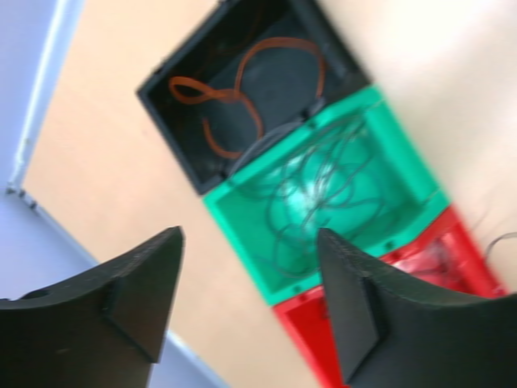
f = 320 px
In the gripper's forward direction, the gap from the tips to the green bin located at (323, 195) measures 130 mm.
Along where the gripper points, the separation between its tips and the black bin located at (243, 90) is 224 mm.
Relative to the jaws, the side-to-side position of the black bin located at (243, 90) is 12 mm left.
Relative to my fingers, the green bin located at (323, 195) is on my right.
